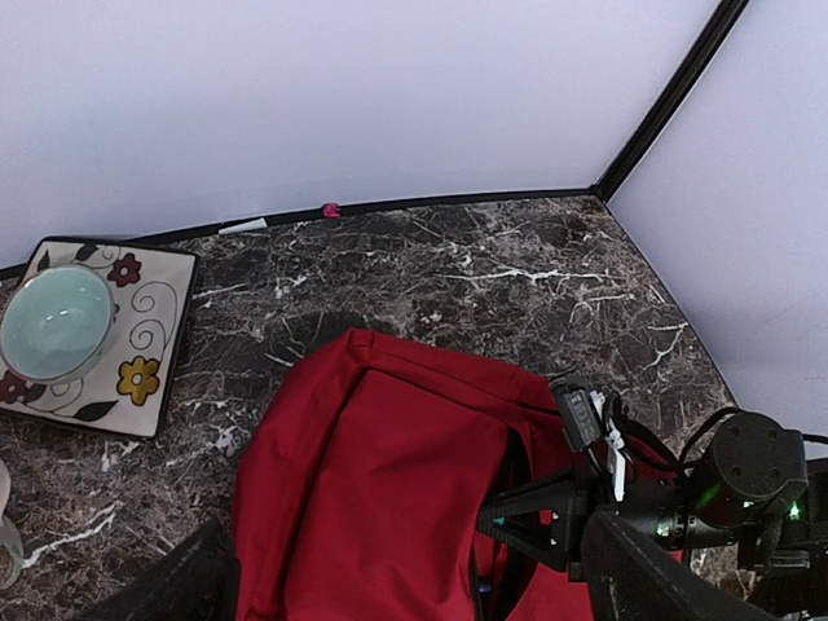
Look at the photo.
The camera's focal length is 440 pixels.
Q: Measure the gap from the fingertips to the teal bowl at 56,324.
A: 40.5 centimetres
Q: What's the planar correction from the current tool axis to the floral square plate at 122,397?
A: Left by 25.9 centimetres, then down by 12.4 centimetres
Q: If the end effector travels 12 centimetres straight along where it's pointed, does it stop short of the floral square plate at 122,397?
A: Yes
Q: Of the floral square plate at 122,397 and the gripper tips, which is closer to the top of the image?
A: The floral square plate at 122,397
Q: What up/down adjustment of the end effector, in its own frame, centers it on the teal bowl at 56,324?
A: Down by 5.6 centimetres
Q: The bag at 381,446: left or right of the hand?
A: Left
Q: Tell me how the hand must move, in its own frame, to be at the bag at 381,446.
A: Left by 2.2 centimetres, then down by 16.4 centimetres, then forward by 22.3 centimetres
